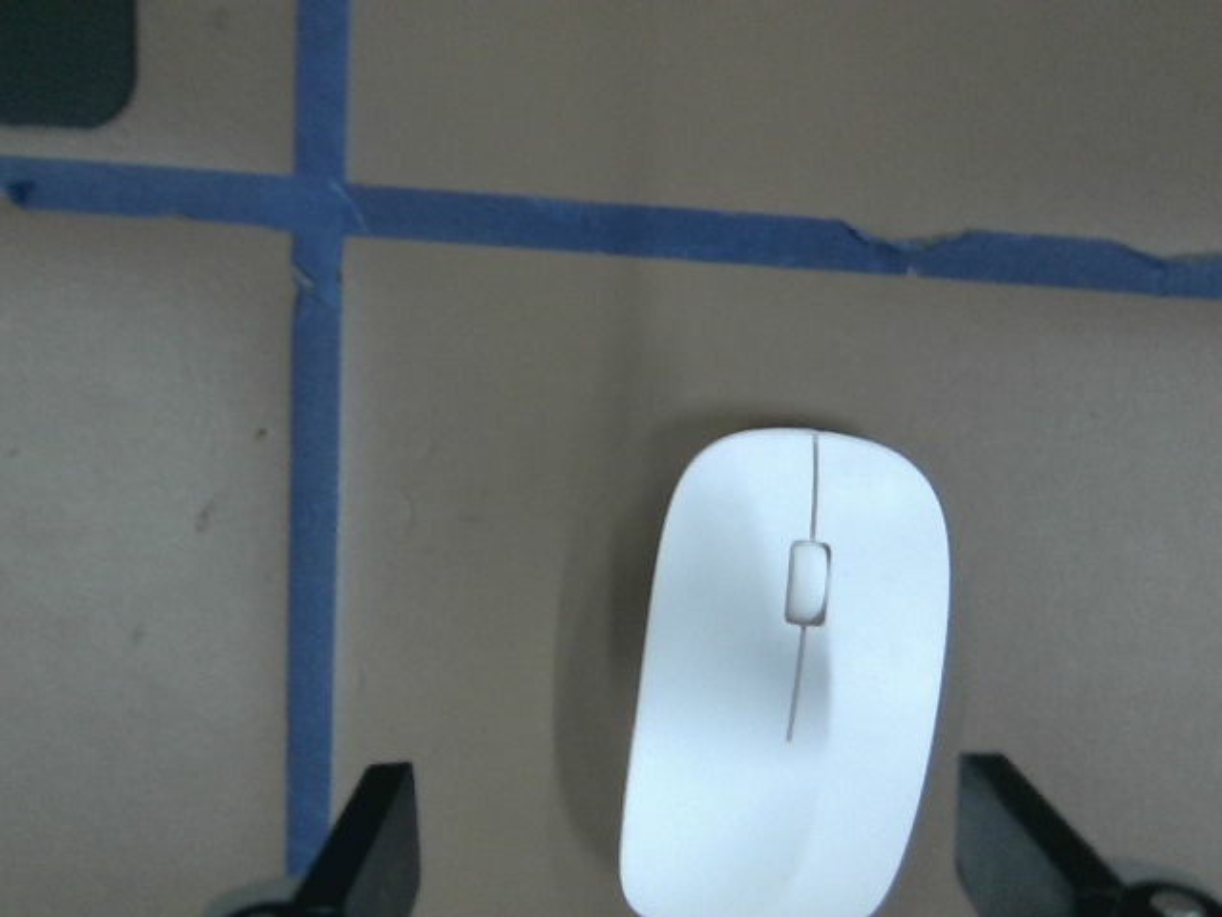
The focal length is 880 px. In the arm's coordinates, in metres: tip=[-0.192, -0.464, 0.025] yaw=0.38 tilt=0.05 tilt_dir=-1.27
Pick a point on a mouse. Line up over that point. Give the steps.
Mouse: pixel (795, 669)
Where the gripper would land: (676, 739)
Gap right in the image ~ 0.024 m
Gap up in the image ~ 0.014 m
Image right, in the arm's axes = (cos(yaw), sin(yaw)) = (cos(0.38), sin(0.38)) = (0.929, 0.371)
Image up, in the arm's axes = (-sin(yaw), cos(yaw)) = (-0.371, 0.929)
Move = gap right * image right + gap up * image up = 0.024 * (0.929, 0.371) + 0.014 * (-0.371, 0.929) = (0.017, 0.022) m
New position = tip + move = (-0.192, -0.464) + (0.017, 0.022) = (-0.175, -0.442) m
Length of the move = sqrt(0.017**2 + 0.022**2) = 0.028 m
Lined up to begin with (within 0.02 m)? 0.028 >= 0.02, so no
